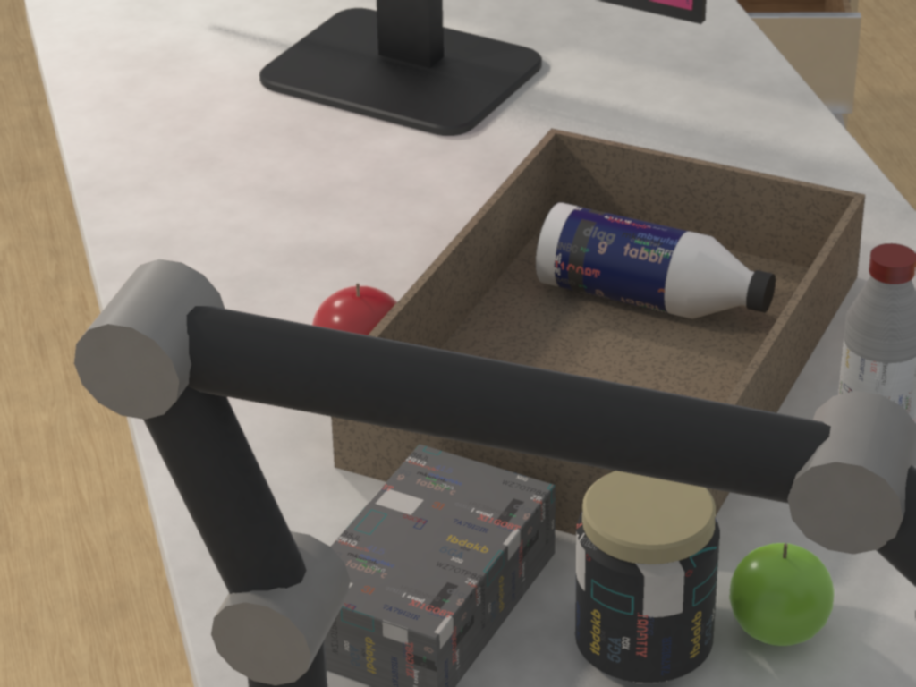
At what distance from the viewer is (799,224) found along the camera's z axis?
5.686ft

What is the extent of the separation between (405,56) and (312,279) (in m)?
0.35

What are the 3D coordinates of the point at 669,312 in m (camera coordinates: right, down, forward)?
(0.159, -0.023, 1.685)

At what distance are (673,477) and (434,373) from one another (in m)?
0.13

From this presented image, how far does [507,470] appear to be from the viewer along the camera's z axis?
1.49 meters

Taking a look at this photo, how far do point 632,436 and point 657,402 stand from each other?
0.074 ft

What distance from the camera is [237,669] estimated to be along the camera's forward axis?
1221 mm

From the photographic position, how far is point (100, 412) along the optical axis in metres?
3.01

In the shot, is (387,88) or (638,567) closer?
(638,567)

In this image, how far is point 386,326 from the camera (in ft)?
5.14

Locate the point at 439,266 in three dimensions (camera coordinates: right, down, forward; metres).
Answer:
(-0.013, -0.056, 1.629)

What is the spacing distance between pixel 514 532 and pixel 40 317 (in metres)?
1.91

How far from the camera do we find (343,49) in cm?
205.6

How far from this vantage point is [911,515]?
111.9cm

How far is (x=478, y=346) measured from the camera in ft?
5.48

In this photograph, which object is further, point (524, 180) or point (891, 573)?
point (524, 180)

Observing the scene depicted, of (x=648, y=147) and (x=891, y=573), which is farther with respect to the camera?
(x=648, y=147)
